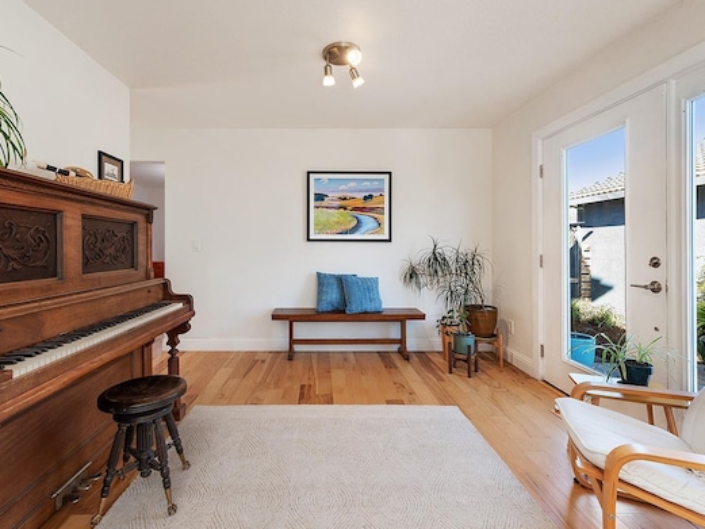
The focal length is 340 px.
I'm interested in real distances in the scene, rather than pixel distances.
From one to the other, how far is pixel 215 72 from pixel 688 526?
3588 mm

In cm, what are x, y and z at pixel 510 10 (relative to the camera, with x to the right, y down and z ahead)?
(85, -138, 178)

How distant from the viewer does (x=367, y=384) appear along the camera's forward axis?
9.24 feet

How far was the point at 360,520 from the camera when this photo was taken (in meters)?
1.42

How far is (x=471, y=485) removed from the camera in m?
1.64

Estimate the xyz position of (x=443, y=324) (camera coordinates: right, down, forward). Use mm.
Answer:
(911, 595, 3416)

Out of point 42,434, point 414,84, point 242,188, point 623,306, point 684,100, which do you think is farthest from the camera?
point 242,188

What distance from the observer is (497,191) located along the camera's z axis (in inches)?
142

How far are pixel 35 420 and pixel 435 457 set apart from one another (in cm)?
184

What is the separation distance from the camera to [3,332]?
112 centimetres

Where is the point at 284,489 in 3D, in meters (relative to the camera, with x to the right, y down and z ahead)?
(-0.32, 1.05, 1.59)

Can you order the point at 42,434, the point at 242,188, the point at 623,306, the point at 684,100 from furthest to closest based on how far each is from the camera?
the point at 242,188
the point at 623,306
the point at 684,100
the point at 42,434

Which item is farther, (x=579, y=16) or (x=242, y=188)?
(x=242, y=188)

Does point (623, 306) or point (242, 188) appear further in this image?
point (242, 188)

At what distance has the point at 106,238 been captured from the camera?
1720 millimetres

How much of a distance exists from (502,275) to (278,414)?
2574 mm

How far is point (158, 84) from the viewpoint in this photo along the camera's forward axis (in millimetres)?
2586

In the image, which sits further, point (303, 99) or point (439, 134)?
point (439, 134)

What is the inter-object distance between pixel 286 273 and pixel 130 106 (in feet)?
6.92

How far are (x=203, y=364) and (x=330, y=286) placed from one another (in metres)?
1.44

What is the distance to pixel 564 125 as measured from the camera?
8.37 ft

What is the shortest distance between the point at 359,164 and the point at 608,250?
236 cm

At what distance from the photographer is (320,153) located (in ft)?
11.8
